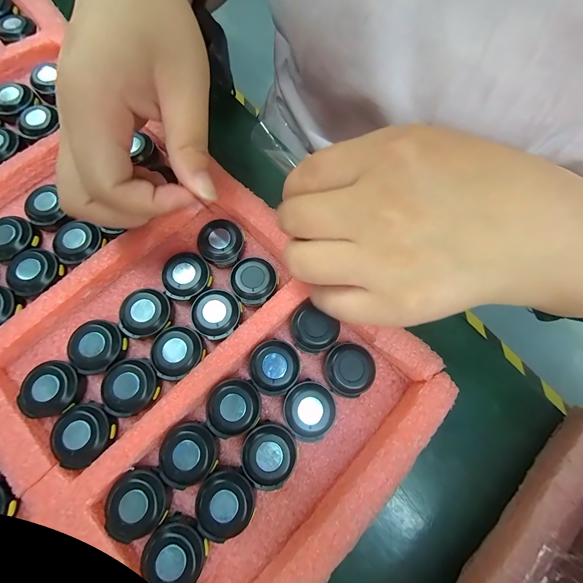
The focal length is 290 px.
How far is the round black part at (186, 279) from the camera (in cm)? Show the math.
Edge pixels: (161, 276), (211, 276)
True size ≈ 3.1 cm
Size in the image = 211 - 161 = 50 px
Depth = focal length × true size / size in the image = 290 × 3.1 / 50 = 18.0 cm
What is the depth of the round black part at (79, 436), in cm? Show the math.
Edge pixels: (60, 466), (111, 415)
True size ≈ 3.9 cm
Size in the image = √((111 - 60)² + (466 - 415)²) = 72 px
Depth = focal length × true size / size in the image = 290 × 3.9 / 72 = 15.7 cm
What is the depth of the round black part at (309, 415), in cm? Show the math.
Edge pixels: (309, 381), (309, 442)
True size ≈ 3.4 cm
Size in the image = 442 - 381 = 61 px
Depth = focal length × true size / size in the image = 290 × 3.4 / 61 = 16.2 cm
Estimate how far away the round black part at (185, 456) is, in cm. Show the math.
Edge pixels: (184, 423), (184, 489)
True size ≈ 3.5 cm
Size in the image = 489 - 423 = 66 px
Depth = focal length × true size / size in the image = 290 × 3.5 / 66 = 15.4 cm
